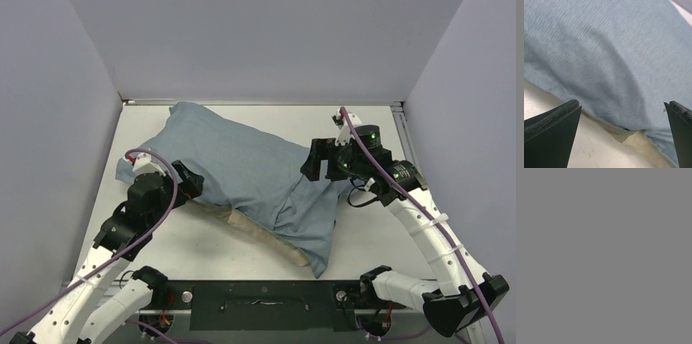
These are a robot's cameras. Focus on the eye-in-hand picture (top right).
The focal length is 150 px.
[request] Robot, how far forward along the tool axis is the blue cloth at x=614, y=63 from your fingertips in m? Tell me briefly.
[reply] 0.087 m along the approach axis.
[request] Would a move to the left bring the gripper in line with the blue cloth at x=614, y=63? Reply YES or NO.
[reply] YES.
